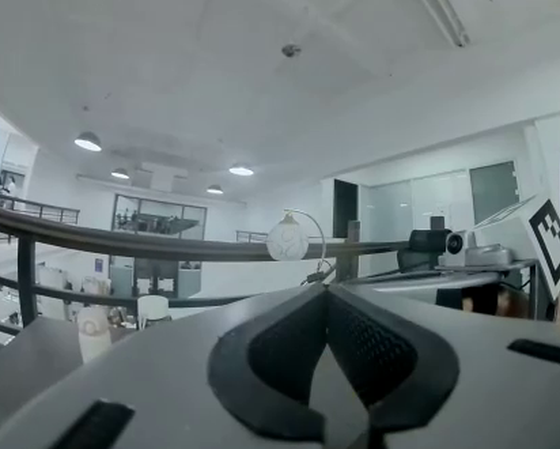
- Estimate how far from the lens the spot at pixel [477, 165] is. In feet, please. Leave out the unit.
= 8.4
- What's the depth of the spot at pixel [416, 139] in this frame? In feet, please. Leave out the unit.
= 7.1
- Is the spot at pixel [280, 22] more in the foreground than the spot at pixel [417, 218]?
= Yes
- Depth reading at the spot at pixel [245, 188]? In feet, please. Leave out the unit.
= 20.1
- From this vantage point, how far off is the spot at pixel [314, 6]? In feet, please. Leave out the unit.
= 5.1
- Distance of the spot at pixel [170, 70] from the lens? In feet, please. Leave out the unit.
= 9.0
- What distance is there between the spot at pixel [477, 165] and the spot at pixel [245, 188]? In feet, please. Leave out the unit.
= 19.2
